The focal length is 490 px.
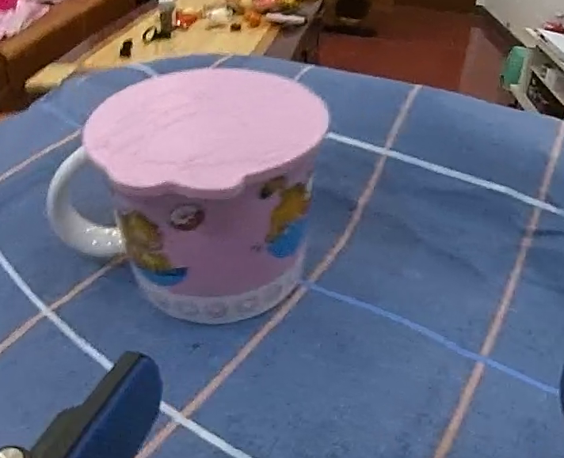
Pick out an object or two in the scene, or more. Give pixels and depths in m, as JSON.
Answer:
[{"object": "pink mug", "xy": [215, 209], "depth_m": 0.169}]

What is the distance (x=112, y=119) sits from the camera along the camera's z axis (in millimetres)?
190

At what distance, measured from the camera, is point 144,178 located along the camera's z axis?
159mm

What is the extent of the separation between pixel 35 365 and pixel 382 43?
314.2 cm

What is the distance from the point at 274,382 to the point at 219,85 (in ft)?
0.431

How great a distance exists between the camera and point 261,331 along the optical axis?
208 millimetres

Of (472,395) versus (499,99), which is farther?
(499,99)

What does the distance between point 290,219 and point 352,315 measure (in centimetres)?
5.5

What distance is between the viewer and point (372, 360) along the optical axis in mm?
194

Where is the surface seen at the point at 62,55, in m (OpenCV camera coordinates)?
(-1.108, -0.828, 2.109)

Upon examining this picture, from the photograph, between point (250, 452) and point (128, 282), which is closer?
point (250, 452)

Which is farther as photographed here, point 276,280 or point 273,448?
point 276,280

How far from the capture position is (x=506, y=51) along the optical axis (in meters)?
3.066

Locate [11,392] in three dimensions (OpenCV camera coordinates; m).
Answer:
(-0.116, 0.068, 0.174)

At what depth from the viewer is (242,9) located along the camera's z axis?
172.5 cm

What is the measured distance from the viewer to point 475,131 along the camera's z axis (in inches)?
9.67

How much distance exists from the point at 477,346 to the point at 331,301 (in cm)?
6.9

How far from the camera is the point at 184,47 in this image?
1438 millimetres
